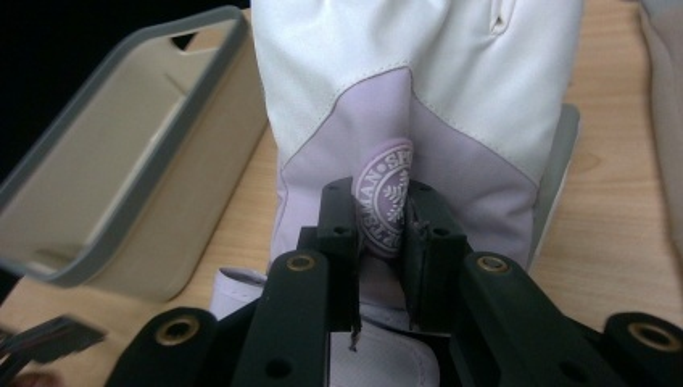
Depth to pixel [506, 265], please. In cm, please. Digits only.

7.0

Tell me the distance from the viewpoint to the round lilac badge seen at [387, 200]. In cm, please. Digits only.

9.0

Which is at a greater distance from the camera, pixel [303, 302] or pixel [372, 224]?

pixel [372, 224]

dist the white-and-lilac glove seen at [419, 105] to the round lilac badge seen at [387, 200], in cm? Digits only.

2.7

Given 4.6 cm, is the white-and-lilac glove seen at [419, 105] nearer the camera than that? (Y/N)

N

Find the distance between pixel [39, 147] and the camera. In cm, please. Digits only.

33.9

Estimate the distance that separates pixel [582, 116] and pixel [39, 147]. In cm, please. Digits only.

46.5

